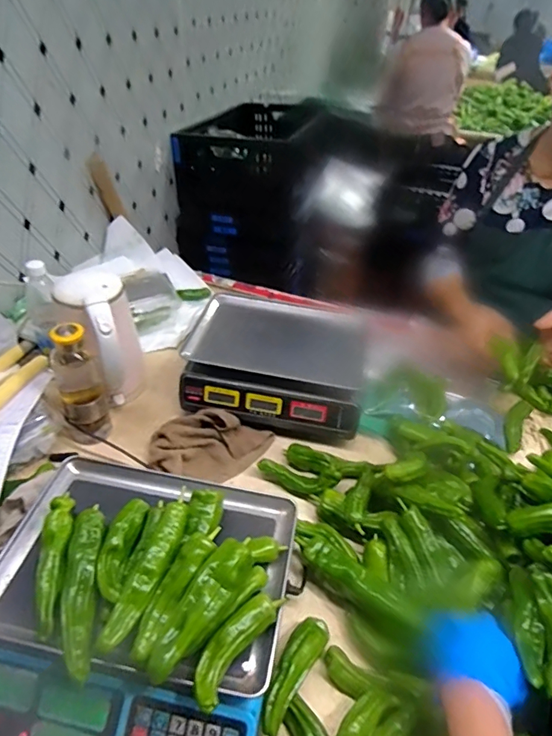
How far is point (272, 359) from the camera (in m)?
0.869
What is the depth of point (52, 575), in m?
0.527
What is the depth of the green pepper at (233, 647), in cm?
48.0
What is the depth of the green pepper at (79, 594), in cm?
52.3
